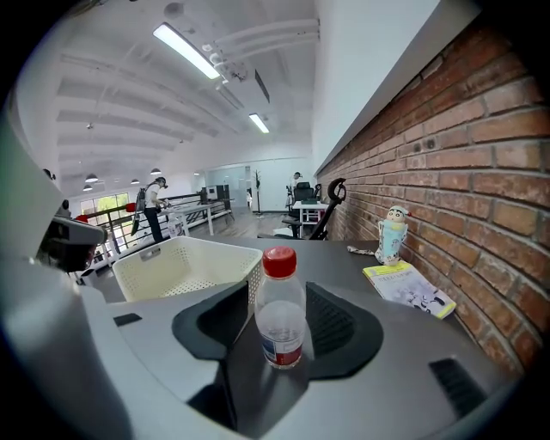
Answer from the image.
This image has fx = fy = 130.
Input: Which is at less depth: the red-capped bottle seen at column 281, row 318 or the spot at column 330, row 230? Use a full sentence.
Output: Of the red-capped bottle seen at column 281, row 318 and the spot at column 330, row 230, nearest the camera position is the red-capped bottle seen at column 281, row 318.
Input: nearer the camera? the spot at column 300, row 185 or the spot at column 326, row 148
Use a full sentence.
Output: When the spot at column 300, row 185 and the spot at column 326, row 148 are compared by distance to the camera, the closer is the spot at column 326, row 148.
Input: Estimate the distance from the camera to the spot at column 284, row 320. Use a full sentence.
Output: From the look of it, the spot at column 284, row 320 is 0.12 m from the camera.
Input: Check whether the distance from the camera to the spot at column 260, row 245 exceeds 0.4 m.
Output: yes
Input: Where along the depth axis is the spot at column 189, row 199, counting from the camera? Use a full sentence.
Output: The spot at column 189, row 199 lies at roughly 3.94 m from the camera.
